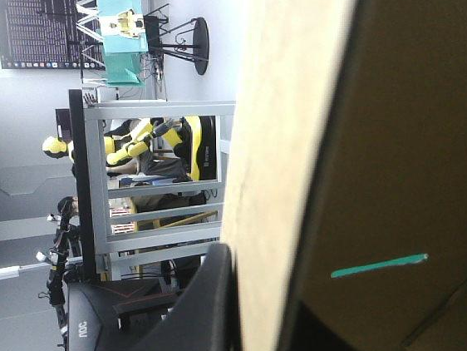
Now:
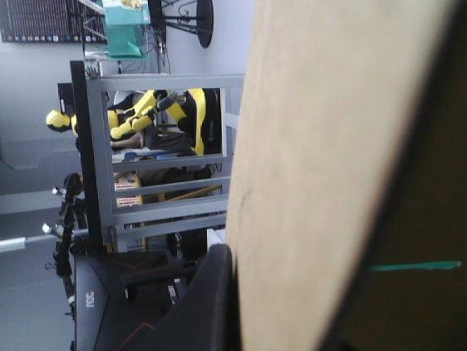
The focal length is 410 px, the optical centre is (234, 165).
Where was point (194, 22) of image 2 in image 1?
[191, 50]
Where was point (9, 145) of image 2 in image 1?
[5, 171]
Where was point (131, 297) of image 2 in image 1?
[124, 326]
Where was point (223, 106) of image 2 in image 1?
[219, 132]
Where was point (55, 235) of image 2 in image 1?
[49, 263]
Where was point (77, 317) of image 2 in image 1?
[70, 348]
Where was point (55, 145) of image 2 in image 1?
[51, 171]
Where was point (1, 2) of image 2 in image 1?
[1, 31]
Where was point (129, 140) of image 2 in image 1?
[125, 165]
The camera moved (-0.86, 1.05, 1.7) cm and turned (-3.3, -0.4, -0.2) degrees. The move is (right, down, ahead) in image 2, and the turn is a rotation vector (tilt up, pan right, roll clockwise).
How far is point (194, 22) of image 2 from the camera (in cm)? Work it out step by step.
In image 1: (191, 50)
Lens distortion: small
Without the rotation = (191, 50) rotated by (3.3, 0.4, 0.2) degrees = (194, 24)
Shift in y = 24 - 22 = 2 px, too small to triangulate
Estimated depth ≈ 368.4 cm
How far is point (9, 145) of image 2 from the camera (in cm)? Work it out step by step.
In image 1: (5, 171)
Lens distortion: small
Without the rotation = (5, 171) rotated by (3.3, 0.4, 0.2) degrees = (9, 147)
Shift in y = 147 - 145 = 2 px, too small to triangulate
Estimated depth ≈ 433.9 cm
